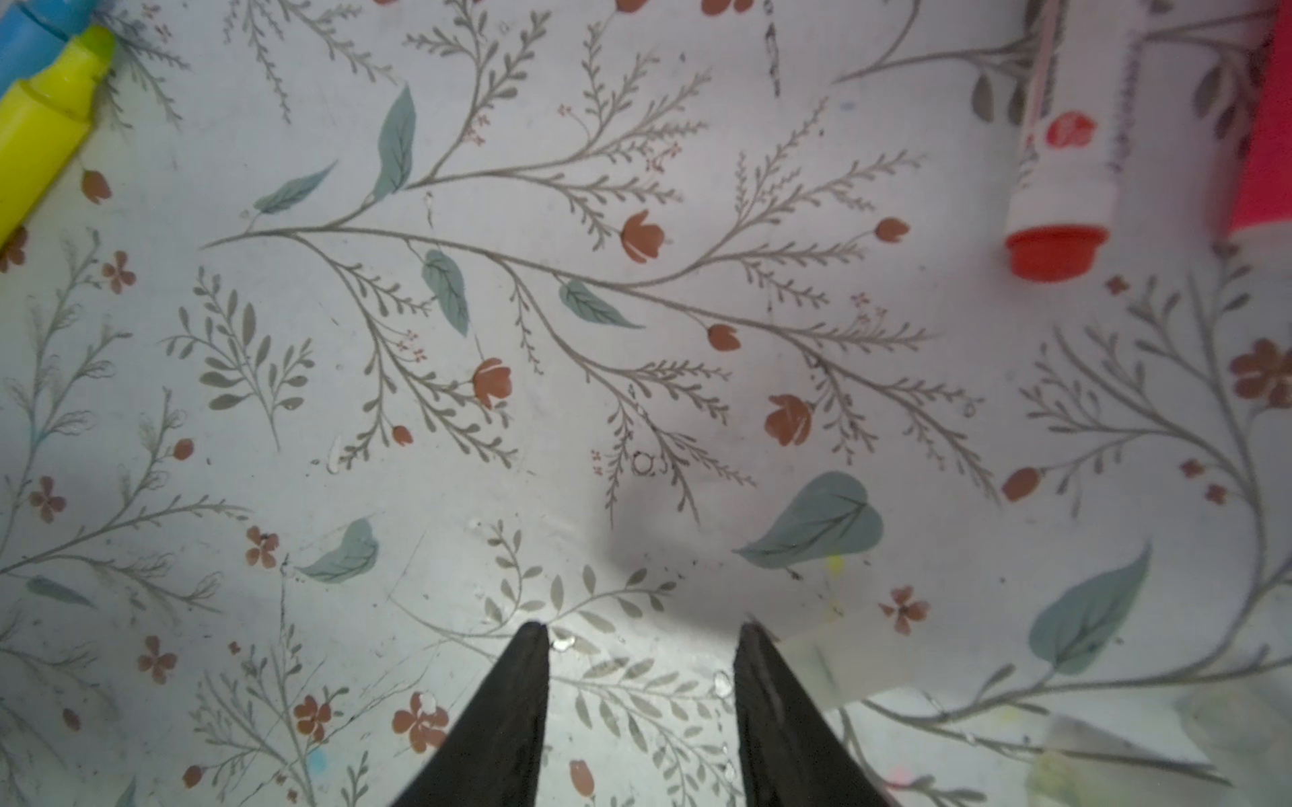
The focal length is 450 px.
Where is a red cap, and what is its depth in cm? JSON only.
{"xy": [1052, 253], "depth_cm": 9.1}
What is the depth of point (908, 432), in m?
0.106
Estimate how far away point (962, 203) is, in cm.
10.2
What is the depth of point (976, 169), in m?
0.102
